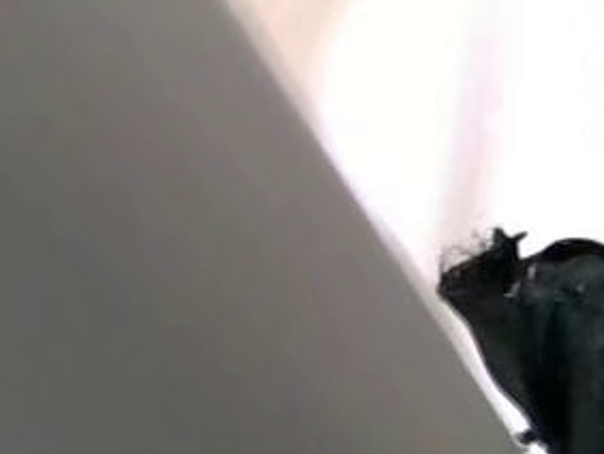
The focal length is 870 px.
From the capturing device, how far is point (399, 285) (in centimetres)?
6.7

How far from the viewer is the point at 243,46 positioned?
0.199 ft

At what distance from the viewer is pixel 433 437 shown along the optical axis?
0.07 m

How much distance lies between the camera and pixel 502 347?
91 millimetres

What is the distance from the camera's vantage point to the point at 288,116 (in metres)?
0.06

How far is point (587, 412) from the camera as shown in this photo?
0.08 metres

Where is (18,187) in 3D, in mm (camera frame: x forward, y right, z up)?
(49, -17, 2)

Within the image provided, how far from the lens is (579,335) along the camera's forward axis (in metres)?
0.08

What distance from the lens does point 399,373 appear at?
2.50 inches

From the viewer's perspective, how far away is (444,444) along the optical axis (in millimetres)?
66
